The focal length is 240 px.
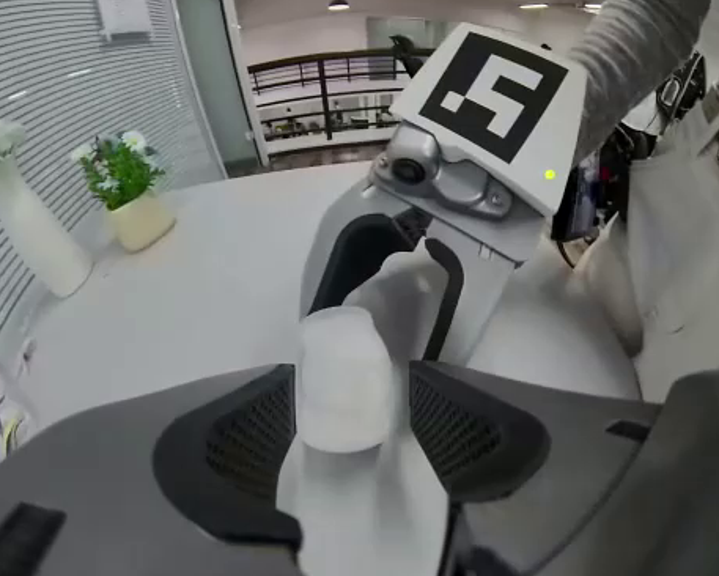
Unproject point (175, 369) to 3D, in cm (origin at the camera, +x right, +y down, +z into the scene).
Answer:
(-17.6, 8.6, 19.5)

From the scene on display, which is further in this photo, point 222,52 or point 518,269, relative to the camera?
point 222,52

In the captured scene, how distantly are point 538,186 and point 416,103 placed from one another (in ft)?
0.262

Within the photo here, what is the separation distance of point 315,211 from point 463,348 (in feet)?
0.898

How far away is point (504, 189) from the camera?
113 millimetres

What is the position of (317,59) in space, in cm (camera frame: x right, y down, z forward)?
(-42.0, -224.5, 165.2)

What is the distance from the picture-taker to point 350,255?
0.154 m

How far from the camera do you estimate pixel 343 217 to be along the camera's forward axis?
0.147 metres

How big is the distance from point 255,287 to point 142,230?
250 mm

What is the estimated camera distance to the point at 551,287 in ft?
0.755

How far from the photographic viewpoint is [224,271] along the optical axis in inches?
10.54

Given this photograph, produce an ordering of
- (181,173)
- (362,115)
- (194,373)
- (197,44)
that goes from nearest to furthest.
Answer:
1. (194,373)
2. (181,173)
3. (197,44)
4. (362,115)

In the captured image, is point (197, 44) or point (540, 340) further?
point (197, 44)

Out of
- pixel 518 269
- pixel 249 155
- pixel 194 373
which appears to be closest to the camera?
pixel 194 373

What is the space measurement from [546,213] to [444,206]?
0.057 metres

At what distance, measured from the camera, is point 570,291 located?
22.3cm

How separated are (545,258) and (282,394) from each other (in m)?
0.319

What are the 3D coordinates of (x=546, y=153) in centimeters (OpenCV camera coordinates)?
(9.5, -6.3, 8.8)

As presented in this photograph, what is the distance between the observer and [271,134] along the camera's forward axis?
2.332 metres

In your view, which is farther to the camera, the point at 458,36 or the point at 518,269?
the point at 518,269

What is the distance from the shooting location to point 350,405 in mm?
122

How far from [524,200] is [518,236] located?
2.2 cm

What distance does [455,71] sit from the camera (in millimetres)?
92
